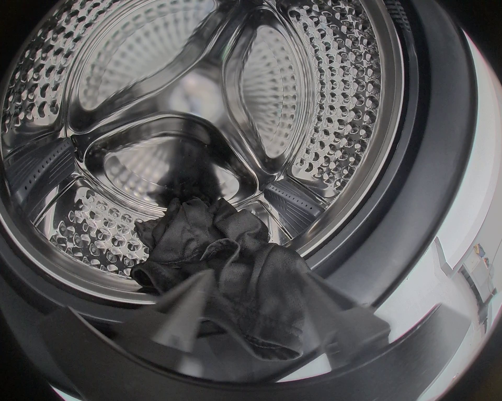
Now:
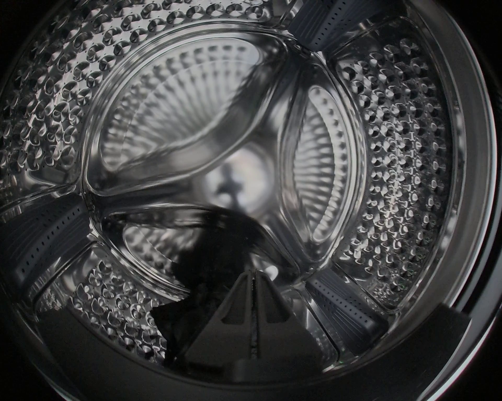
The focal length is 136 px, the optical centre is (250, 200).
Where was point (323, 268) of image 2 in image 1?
[279, 180]
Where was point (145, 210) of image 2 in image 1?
[120, 135]
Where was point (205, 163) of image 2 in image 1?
[164, 84]
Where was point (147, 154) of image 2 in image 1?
[120, 90]
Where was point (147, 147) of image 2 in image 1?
[120, 85]
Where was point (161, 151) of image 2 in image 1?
[132, 84]
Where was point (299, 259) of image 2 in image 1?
[255, 171]
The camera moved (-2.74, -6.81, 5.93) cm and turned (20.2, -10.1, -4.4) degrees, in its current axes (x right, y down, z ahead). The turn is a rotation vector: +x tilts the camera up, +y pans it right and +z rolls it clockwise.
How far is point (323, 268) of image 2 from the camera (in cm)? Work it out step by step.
Same point in image 1: (279, 180)
Lens distortion: too large to triangulate
Estimated depth ≈ 24.1 cm
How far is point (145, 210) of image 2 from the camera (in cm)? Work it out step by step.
Same point in image 1: (120, 135)
Lens distortion: too large to triangulate
Estimated depth ≈ 15.6 cm
